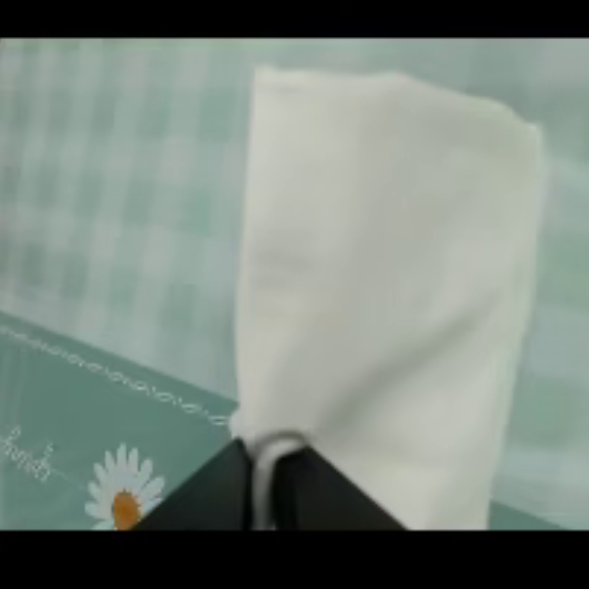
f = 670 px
In this photo, of the spot at <57, 370> and the spot at <168, 165>, the more distant one is the spot at <57, 370>.
Going straight from the spot at <499, 68> to the spot at <587, 358> covers 17.6 cm.
Of the spot at <77, 147> and the spot at <499, 68>, the lower depth value goes to the spot at <499, 68>.
The camera depth at the spot at <212, 312> is 55.0 cm.
The spot at <587, 358> appears at a camera distance of 37.4 cm.
The distance between the lens and the spot at <482, 89> is 41.6 cm.
